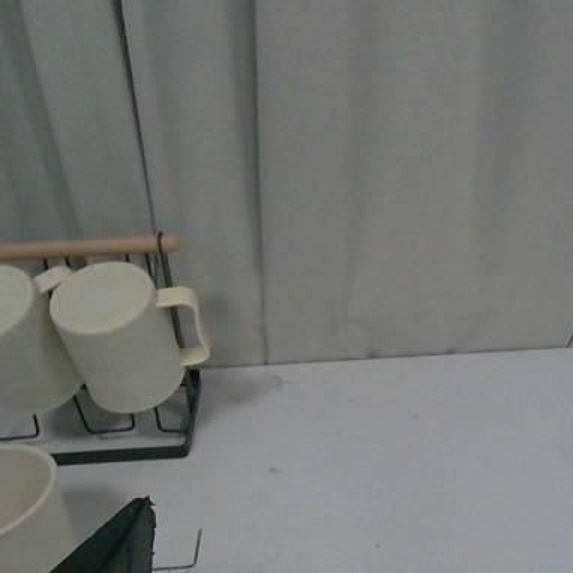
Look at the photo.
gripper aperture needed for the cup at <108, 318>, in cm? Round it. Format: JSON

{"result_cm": 10}

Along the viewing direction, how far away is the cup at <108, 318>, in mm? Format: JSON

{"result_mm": 419}

